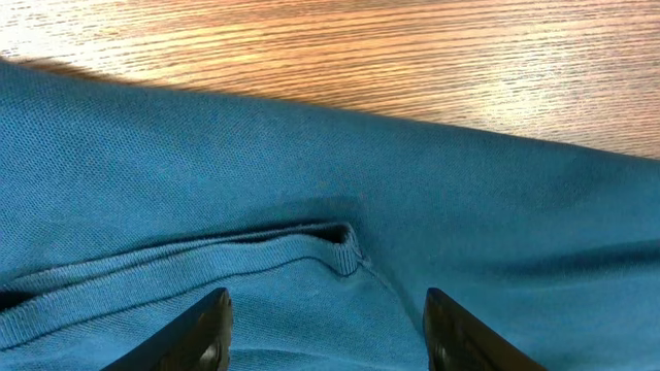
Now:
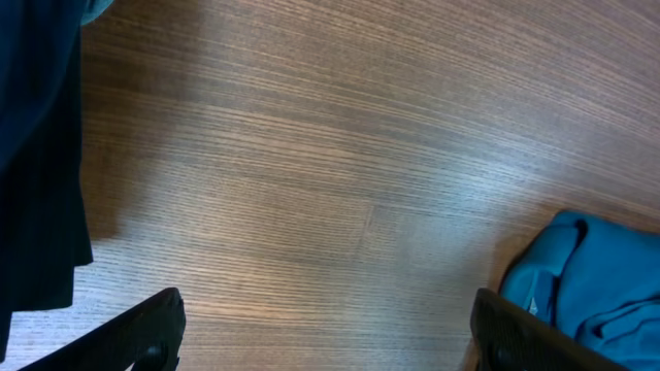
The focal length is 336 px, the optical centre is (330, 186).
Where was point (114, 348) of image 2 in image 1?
on the gripper
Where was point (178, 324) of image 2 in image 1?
on the gripper
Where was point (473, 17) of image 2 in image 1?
out of view
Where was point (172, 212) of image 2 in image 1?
out of view
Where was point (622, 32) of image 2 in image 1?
out of view
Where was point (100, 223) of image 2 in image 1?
out of view
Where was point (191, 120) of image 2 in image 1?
out of view
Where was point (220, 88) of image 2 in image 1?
out of view
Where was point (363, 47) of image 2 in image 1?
out of view
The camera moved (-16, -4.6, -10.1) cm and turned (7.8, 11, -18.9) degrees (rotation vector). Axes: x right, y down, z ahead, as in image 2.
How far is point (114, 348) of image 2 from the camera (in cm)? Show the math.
Same point in image 1: it moves with the camera, so can't triangulate
Estimated depth ≈ 6.6 cm
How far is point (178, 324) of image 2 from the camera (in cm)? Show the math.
Same point in image 1: it moves with the camera, so can't triangulate
Estimated depth ≈ 9.3 cm
